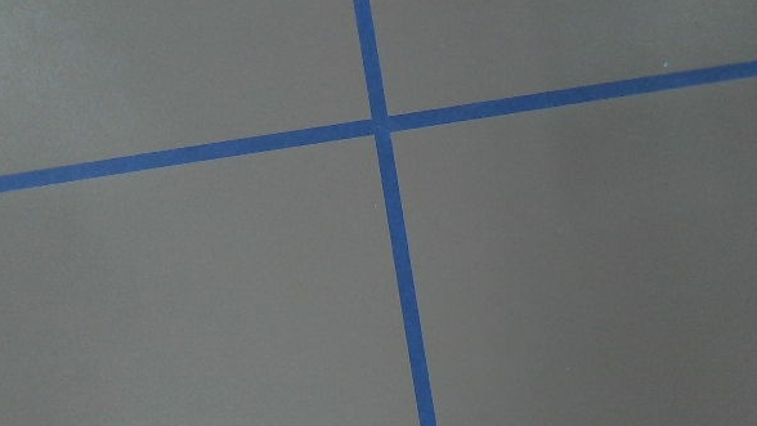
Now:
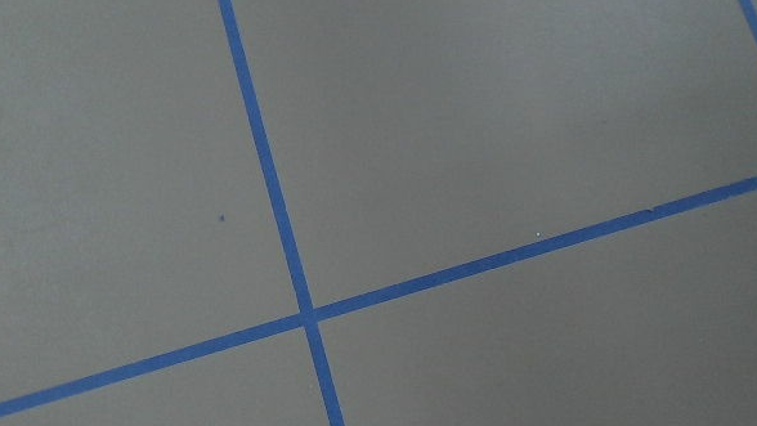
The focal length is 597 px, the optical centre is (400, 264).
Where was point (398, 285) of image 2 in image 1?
[491, 101]
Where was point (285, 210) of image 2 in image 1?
out of view
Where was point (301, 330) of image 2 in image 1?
[372, 138]
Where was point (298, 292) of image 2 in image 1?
[372, 97]
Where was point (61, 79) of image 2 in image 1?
out of view
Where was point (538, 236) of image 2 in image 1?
[666, 67]
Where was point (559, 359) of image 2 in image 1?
[665, 215]
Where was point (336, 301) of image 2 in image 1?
[415, 111]
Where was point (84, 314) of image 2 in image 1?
[116, 84]
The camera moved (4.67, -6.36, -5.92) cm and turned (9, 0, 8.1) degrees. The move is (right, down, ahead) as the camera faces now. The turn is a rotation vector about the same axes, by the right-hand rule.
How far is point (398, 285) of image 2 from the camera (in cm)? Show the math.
Same point in image 1: (491, 101)
Lens distortion: small
Corrected for the turn = (491, 101) rotated by (-9, 0, -8.1) degrees = (472, 187)
Shift in y = 187 − 285 = -98 px
Pixels from centre = 187 − 264 = -77 px
Depth = (focal length × move down − pixels from centre × move ahead) / shift = (597 × (-6.36) − (-77) × (-5.92)) / (-98) = (-3796.92 − 455.84) / (-98) = -4252.76 / (-98) = 43.4 cm
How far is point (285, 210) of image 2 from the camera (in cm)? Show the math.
Same point in image 1: out of view, so can't triangulate
Depth ≈ 44.7 cm
